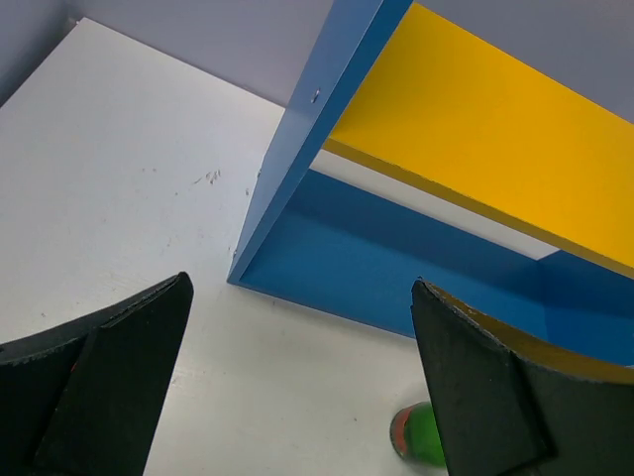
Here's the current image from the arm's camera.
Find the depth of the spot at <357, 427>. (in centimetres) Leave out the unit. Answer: 44.3
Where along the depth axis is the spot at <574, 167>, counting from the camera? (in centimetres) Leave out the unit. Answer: 32.8
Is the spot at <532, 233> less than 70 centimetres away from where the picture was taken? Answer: Yes
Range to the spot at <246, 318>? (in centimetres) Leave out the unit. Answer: 44.7
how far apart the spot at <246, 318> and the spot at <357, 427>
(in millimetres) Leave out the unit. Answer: 179
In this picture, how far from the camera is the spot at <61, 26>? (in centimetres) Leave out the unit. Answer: 52.3
